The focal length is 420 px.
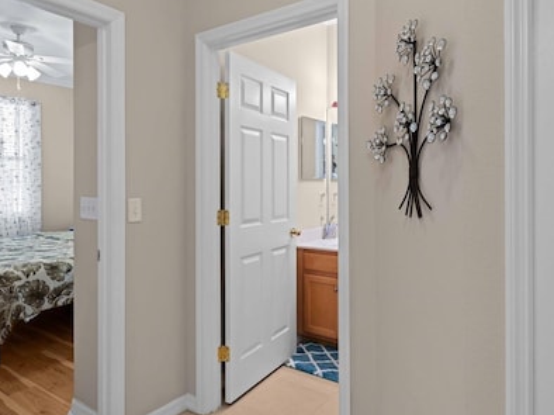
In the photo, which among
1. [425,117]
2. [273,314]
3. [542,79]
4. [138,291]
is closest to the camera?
[542,79]

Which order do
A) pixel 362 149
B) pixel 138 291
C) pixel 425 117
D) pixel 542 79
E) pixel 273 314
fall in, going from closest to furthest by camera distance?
pixel 542 79 < pixel 425 117 < pixel 362 149 < pixel 138 291 < pixel 273 314

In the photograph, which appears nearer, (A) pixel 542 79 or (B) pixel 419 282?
(A) pixel 542 79

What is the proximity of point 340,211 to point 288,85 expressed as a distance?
1449 millimetres

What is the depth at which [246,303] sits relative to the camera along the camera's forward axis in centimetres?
261

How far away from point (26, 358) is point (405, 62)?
328 centimetres

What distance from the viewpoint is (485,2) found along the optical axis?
111cm

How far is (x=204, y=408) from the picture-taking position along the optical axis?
2388 millimetres

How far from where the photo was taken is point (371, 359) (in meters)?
1.78

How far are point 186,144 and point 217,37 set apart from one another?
0.60 metres

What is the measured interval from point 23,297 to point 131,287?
152 centimetres

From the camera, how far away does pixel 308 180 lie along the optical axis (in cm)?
369

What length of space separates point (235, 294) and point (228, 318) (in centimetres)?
14

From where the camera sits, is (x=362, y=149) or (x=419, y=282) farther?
(x=362, y=149)

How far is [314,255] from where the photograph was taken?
10.7 ft

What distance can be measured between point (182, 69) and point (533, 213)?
6.12ft

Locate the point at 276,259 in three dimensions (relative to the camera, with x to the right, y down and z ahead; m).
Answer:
(0.00, 0.34, 2.89)

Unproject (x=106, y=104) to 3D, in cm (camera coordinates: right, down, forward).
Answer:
(-81, -49, 197)

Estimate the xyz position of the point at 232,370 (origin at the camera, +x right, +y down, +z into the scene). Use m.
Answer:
(-0.25, 0.93, 2.50)

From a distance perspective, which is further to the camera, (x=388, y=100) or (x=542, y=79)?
(x=388, y=100)

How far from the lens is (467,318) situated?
121 centimetres

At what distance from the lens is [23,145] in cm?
538

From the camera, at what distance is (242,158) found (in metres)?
2.51
